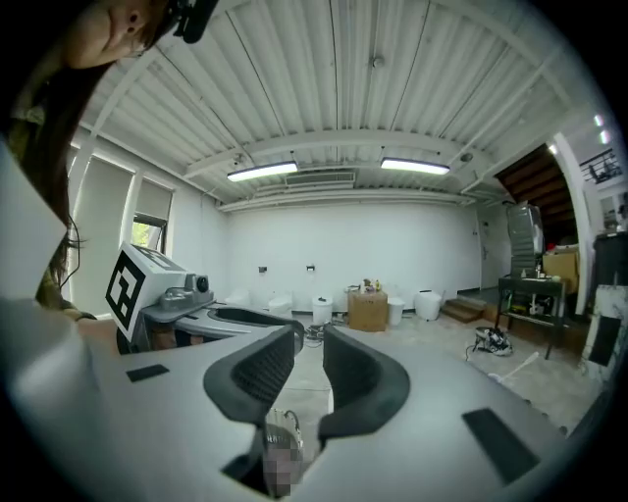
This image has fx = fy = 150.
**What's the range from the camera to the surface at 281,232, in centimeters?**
Looks like 327.5 centimeters.

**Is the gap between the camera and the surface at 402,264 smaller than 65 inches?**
no

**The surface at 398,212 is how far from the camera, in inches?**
It's 115.5 inches away.

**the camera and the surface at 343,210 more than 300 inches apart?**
no

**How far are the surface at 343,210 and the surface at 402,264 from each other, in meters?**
Somewhere around 1.726 meters.

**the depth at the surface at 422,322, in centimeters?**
Depth: 222.9 centimeters.

